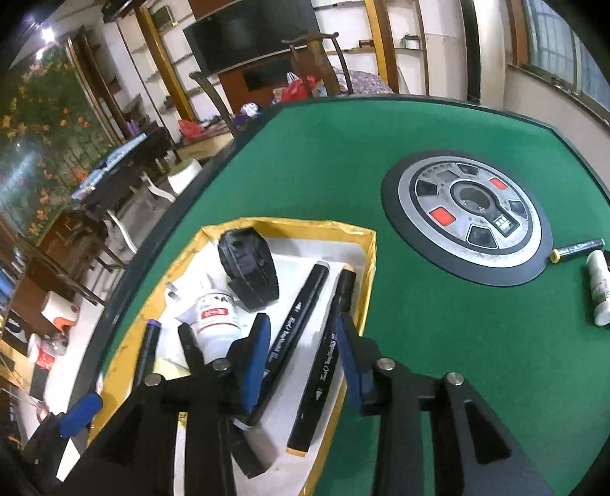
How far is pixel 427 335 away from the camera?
152 millimetres

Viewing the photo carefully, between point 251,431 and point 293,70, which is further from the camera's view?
point 293,70

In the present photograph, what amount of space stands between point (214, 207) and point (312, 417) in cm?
29.7

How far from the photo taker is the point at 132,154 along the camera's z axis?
1.150 metres

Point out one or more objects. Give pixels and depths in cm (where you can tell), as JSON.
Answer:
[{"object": "yellow-rimmed tray", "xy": [366, 244], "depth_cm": 17.5}, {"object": "marker", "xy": [578, 249]}]

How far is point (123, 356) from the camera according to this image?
0.156 m

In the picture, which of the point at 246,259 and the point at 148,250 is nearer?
the point at 246,259

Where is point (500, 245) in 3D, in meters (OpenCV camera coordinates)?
(0.198, -0.012, 0.174)

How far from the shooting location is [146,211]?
6.614 feet

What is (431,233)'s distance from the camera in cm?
20.6

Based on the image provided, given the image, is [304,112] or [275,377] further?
[304,112]

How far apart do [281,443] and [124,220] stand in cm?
285.4

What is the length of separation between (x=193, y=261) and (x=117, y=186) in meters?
1.459

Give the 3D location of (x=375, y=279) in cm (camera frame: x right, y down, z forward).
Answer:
(6.1, 1.9, 19.2)

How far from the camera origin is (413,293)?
6.91 inches

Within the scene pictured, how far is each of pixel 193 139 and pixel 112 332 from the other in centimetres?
241.9

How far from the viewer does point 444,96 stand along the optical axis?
4.653 ft

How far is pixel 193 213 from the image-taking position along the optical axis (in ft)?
1.077
